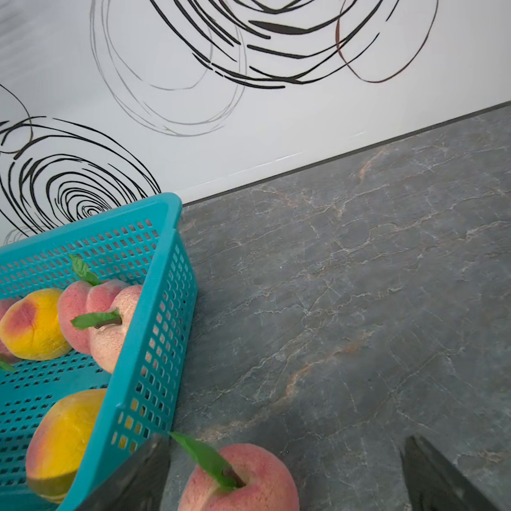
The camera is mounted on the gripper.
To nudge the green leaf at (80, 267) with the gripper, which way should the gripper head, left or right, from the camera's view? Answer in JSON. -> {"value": "left"}
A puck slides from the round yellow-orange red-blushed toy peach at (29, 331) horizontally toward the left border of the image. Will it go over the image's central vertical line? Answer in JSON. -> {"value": "no"}
